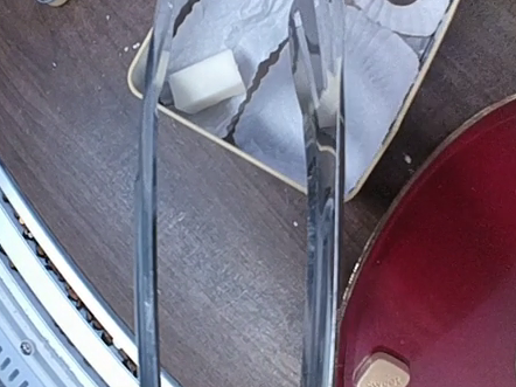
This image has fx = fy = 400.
Input: How far from the white chocolate at [208, 82] is the red plate at [488, 236]? Give it in cm. Answer in JSON.
Output: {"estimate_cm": 16.8}
Input: Can u tell how long the white chocolate at [208, 82] is
Give it in cm. Answer in JSON.
Output: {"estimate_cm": 3.6}
Input: Say the depth of the red plate at [488, 236]. Give it in cm. Answer in JSON.
Output: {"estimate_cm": 17.9}
